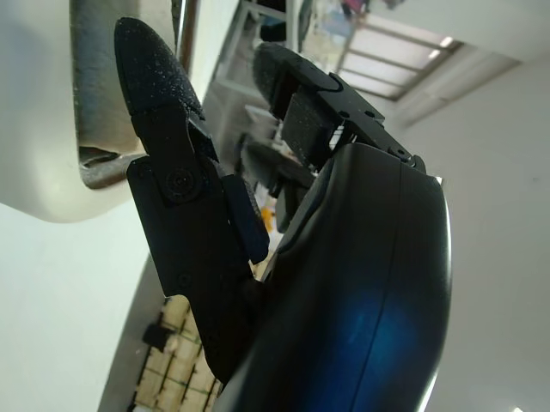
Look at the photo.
Depth to the spot at (x=174, y=172), please. Answer in cm.
Answer:
7.2 cm from the camera.
what depth is the spot at (x=79, y=339) at
Answer in cm.
Answer:
About 43.3 cm.
Compute the norm of the vector from the spot at (x=79, y=339) to the spot at (x=156, y=202). Answer in cm.
Answer:
Approximately 51.6 cm.
How far is the spot at (x=113, y=202) from me, looking through this camera (cm)?
Answer:
It's roughly 14.2 cm from the lens.
If I'm looking through this camera, how far away is the spot at (x=73, y=205) (cm)?
Answer:
Depth: 11.6 cm.
How far is the spot at (x=156, y=202) from where the picture was taken (cm)?
Answer:
It's 7.2 cm away.
If I'm looking through this camera, how far away is the spot at (x=182, y=172) (cm)?
Answer:
Roughly 7.2 cm from the viewpoint.
